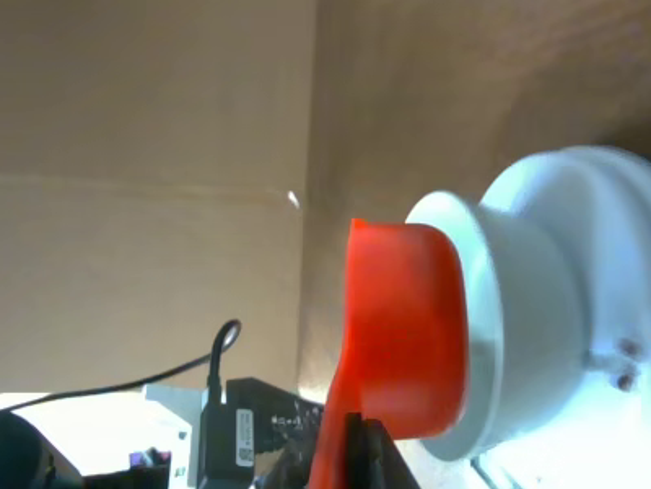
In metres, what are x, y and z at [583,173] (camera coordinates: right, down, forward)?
(0.105, -0.029, 0.210)

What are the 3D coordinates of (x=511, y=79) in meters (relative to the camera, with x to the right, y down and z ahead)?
(0.120, -0.106, 0.334)

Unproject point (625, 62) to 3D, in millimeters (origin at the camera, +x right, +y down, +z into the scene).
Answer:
(140, -85, 239)

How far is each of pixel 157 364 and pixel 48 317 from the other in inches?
8.58

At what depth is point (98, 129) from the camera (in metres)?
0.95

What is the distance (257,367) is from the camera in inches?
43.78

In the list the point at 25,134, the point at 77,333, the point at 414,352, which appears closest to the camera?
the point at 414,352

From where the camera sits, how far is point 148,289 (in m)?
1.03

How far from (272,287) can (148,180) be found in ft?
1.03

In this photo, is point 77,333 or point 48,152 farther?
point 77,333

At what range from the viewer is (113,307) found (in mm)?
1022

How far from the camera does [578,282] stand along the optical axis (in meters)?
0.21

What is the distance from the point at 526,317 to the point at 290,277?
35.85 inches

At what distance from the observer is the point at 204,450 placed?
24.6 centimetres

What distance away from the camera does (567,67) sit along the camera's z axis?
27.9 cm

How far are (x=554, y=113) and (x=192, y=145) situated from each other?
799 millimetres

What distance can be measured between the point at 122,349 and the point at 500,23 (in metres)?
0.93

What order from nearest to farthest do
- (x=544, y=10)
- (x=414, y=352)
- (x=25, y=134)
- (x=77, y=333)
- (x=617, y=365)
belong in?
1. (x=414, y=352)
2. (x=617, y=365)
3. (x=544, y=10)
4. (x=25, y=134)
5. (x=77, y=333)

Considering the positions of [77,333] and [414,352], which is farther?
[77,333]

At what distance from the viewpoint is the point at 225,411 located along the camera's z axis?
26.1 cm

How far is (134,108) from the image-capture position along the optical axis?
0.95 meters

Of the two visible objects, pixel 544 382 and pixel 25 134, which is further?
pixel 25 134

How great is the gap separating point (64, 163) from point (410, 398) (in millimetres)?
963
